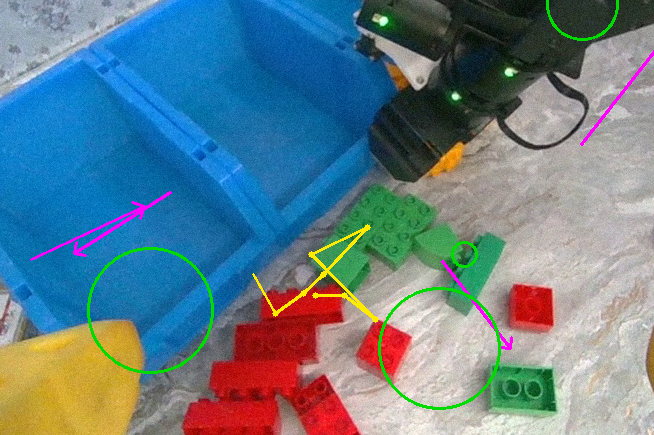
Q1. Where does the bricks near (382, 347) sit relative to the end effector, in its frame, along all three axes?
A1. 5 mm to the left, 217 mm down and 208 mm forward, relative to the hand.

